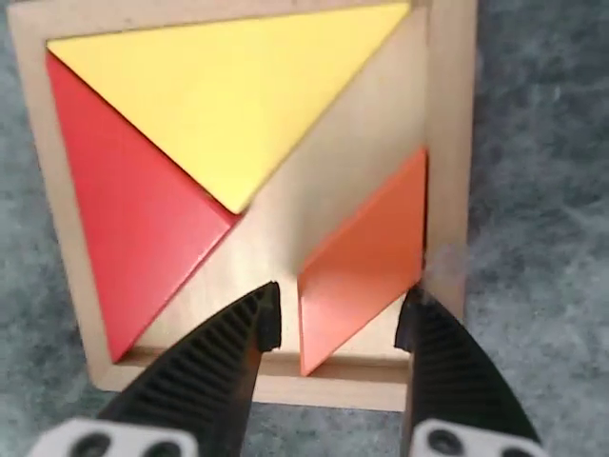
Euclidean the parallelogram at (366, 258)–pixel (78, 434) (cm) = 8
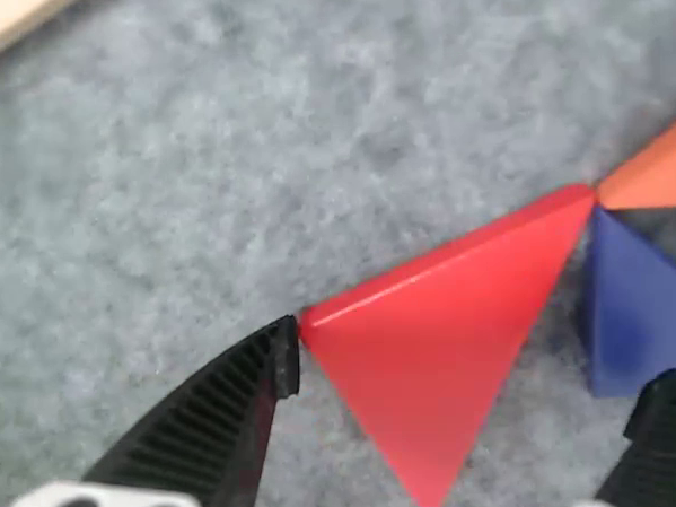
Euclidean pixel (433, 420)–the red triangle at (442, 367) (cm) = 2
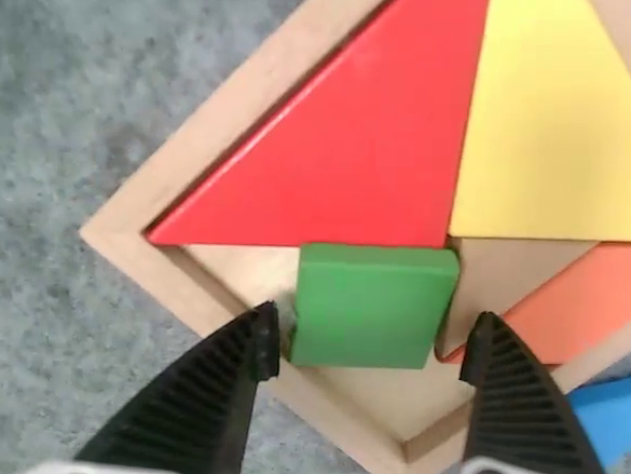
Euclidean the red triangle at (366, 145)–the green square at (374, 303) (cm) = 4
